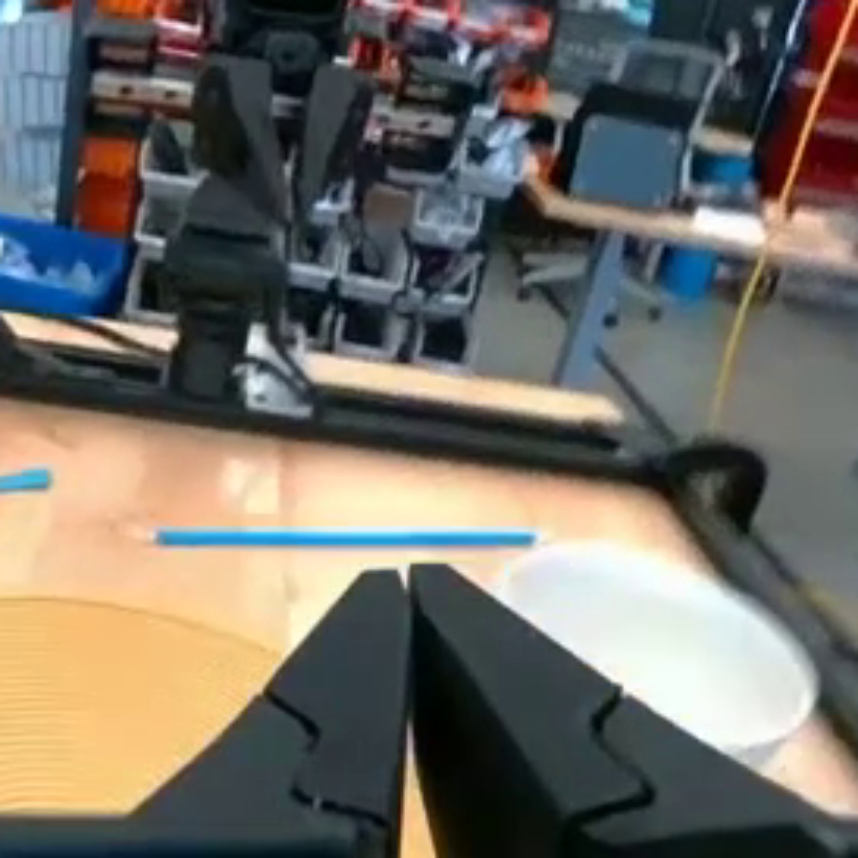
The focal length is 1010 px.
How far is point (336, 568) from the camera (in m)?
0.613
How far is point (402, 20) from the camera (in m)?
2.121
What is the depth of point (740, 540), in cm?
70.6
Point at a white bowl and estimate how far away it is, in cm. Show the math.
Position in the image: (690, 646)
Endpoints: (539, 551), (803, 720)
Size in the image = sqrt((803 - 539)^2 + (720 - 551)^2) = 313 px
True size: about 15.1 cm
Depth = focal length * true size / size in the image = 1010 * 15.1 / 313 = 48.7 cm
